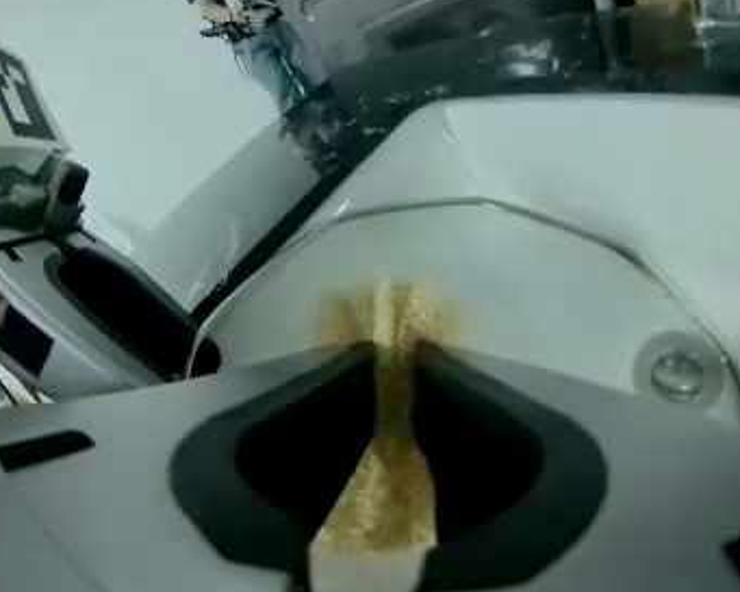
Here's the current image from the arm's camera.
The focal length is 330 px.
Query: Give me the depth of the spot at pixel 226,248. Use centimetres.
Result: 23.0 centimetres
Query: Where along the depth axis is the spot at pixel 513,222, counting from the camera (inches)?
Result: 9.7 inches
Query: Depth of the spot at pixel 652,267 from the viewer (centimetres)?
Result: 19.4 centimetres
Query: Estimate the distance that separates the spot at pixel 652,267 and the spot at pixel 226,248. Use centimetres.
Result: 31.0 centimetres
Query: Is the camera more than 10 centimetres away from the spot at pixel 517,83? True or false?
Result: true
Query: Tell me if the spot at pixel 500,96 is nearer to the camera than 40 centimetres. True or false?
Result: true
